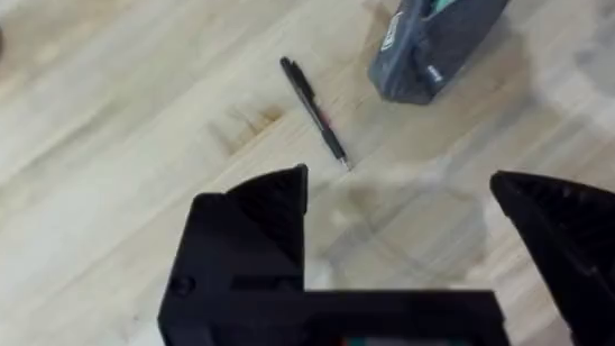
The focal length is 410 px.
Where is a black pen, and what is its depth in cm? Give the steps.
Pixel: (292, 70)
Opposite edges: (284, 57), (349, 169)
Apparent size = √((349 − 284)² + (169 − 57)²) = 129 px
True size ≈ 14.0 cm
Distance from the camera = focal length × true size / apparent size = 410 × 14.0 / 129 = 44.5 cm
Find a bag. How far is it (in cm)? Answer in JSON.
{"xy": [437, 33], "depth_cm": 35.5}
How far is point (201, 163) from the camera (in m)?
0.437
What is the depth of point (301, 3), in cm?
45.9
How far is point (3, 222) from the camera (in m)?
0.442
